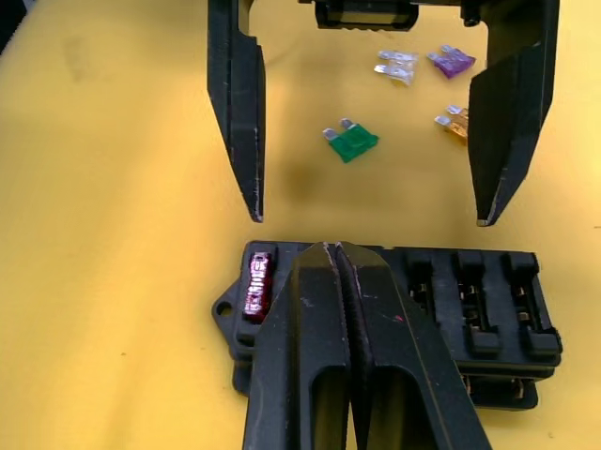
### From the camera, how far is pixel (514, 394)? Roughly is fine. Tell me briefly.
From where the picture was taken, pixel (514, 394) is about 4 inches away.

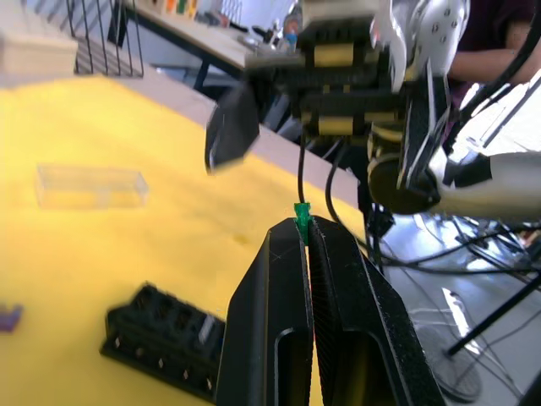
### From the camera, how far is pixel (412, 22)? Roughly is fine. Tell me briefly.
From where the picture was taken, pixel (412, 22) is about 9 inches away.

